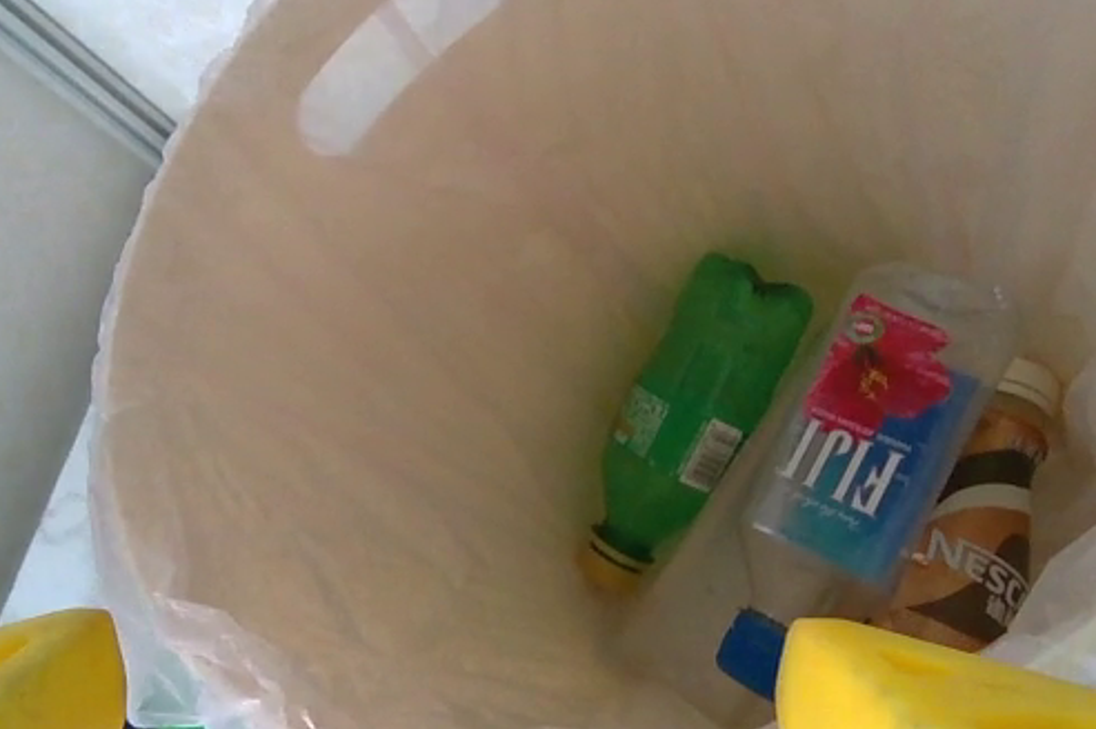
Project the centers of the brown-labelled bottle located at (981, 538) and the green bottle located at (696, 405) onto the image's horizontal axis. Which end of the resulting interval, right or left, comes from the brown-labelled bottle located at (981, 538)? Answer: right
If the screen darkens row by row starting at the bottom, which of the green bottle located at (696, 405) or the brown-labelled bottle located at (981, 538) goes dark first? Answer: the brown-labelled bottle
